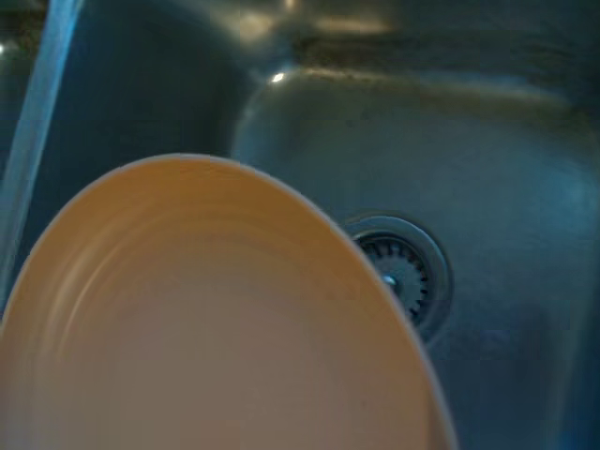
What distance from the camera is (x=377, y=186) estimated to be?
479mm

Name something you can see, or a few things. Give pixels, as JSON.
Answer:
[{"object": "plate", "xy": [205, 337]}]

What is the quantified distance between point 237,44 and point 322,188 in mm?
149

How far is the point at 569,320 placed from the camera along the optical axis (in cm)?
40.2

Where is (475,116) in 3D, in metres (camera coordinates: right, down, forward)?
(0.135, -0.090, 0.453)

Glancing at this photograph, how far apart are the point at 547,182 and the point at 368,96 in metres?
0.166

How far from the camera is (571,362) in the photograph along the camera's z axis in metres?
0.398

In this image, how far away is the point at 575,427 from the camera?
0.388m

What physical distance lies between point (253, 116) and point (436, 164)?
18.6 centimetres

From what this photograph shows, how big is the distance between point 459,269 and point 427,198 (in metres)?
0.063

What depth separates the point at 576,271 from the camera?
1.332 feet

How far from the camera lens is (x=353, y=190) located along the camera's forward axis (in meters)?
0.487

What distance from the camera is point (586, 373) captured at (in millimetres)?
392

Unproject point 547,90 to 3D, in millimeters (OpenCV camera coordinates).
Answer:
(182, -105, 431)

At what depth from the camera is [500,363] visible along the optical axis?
41.7 cm
